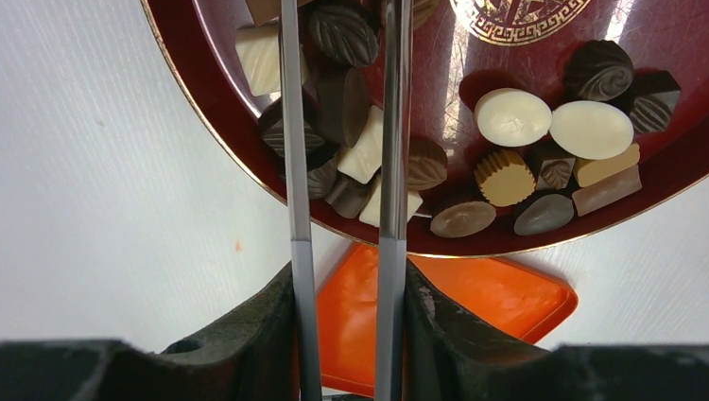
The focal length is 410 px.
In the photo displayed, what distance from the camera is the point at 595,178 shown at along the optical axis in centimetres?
21.9

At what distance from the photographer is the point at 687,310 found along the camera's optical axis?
1.117 feet

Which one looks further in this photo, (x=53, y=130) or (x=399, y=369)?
(x=53, y=130)

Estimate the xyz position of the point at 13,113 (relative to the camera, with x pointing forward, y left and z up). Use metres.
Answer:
(0.196, 0.163, 0.042)

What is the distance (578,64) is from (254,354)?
0.638 ft

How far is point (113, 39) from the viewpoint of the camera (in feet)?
0.59

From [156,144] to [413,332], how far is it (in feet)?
0.57

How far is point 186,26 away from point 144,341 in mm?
254

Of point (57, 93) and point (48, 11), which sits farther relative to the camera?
point (57, 93)

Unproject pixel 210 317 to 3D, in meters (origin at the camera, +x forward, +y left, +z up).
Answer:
(0.302, 0.107, -0.087)

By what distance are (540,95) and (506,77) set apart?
0.02 m

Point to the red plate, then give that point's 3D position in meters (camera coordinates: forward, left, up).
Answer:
(686, 39), at (0.193, -0.158, 0.076)

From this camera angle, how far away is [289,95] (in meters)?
0.11

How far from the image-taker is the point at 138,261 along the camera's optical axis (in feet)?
0.86

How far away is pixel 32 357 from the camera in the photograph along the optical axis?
1.31 inches

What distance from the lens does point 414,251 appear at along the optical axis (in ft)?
0.77

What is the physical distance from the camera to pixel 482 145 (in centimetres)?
22.0

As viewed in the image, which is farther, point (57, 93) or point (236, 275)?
point (236, 275)
